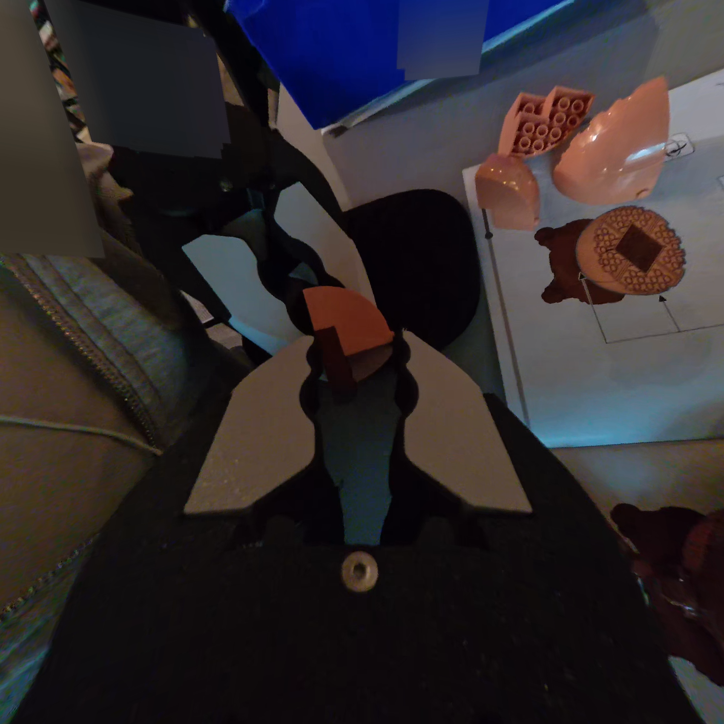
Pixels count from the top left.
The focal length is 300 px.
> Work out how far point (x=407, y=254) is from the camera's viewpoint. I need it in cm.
Close to 20.5 centimetres.
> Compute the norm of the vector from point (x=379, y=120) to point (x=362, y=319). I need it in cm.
Just about 25.0 centimetres.
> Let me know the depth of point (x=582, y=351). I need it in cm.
15.2 centimetres, roughly.
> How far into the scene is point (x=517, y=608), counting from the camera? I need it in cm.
Approximately 4.5 centimetres.
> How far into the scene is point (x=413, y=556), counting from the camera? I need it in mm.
Close to 51 millimetres.
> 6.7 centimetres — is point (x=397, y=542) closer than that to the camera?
no
